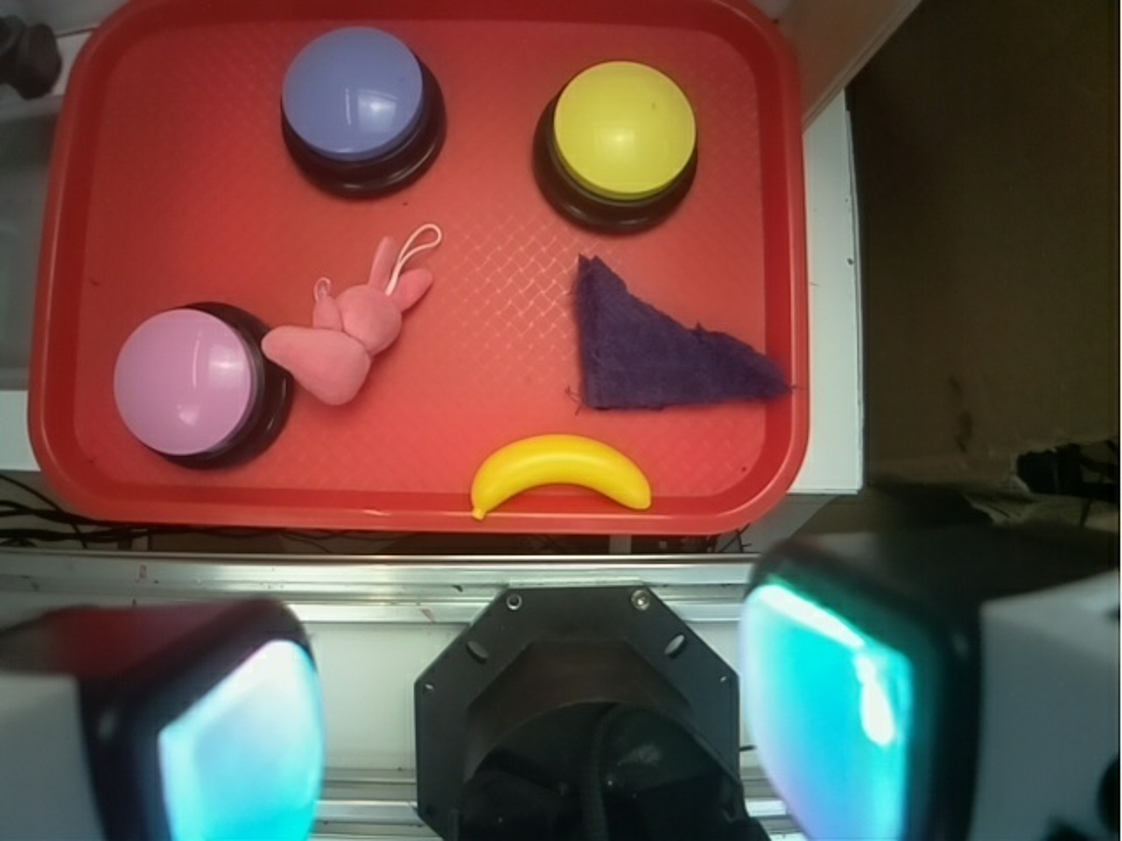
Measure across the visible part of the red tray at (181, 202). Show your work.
Real size ≈ 41.2 cm
Edges: (41, 267), (803, 267)
Size in the image = 803 - 41 = 762 px
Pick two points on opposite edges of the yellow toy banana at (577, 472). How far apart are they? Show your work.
Real size ≈ 8.2 cm
Edges: (473, 479), (638, 469)
Size in the image = √((638 - 473)² + (479 - 469)²) = 165 px
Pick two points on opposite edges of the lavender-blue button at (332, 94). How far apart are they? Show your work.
Real size ≈ 7.1 cm
Edges: (283, 94), (423, 94)
Size in the image = 423 - 283 = 140 px
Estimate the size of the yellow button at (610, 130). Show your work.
Real size ≈ 7.3 cm
Edges: (554, 130), (695, 130)
Size in the image = 695 - 554 = 141 px
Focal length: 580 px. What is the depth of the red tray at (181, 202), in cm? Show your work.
Distance from the camera = focal length · real size / size in the image = 580 · 41.2 / 762 = 31.4 cm
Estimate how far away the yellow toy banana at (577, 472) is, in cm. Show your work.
Distance from the camera = focal length · real size / size in the image = 580 · 8.2 / 165 = 28.8 cm
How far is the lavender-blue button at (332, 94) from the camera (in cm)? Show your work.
Distance from the camera = focal length · real size / size in the image = 580 · 7.1 / 140 = 29.4 cm
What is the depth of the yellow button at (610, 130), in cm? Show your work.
Distance from the camera = focal length · real size / size in the image = 580 · 7.3 / 141 = 30.0 cm
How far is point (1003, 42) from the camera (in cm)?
31.2
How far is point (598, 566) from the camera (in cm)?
29.5
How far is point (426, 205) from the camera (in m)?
0.311
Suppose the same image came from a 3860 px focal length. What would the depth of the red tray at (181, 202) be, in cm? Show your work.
Distance from the camera = focal length · real size / size in the image = 3860 · 41.2 / 762 = 208.7 cm
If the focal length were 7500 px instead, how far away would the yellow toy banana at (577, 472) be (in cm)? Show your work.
Distance from the camera = focal length · real size / size in the image = 7500 · 8.2 / 165 = 372.7 cm
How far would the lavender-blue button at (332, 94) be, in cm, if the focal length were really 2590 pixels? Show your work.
Distance from the camera = focal length · real size / size in the image = 2590 · 7.1 / 140 = 131.3 cm
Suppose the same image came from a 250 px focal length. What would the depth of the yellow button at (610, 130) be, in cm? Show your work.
Distance from the camera = focal length · real size / size in the image = 250 · 7.3 / 141 = 12.9 cm
